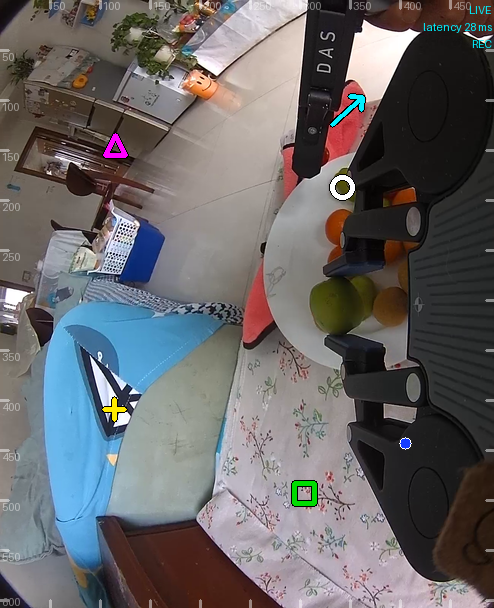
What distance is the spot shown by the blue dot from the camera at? Looks like 5.9 centimeters.
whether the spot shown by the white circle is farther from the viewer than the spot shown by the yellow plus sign no
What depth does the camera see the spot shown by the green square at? 24.0 centimeters from the camera.
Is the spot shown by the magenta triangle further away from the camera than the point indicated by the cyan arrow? yes
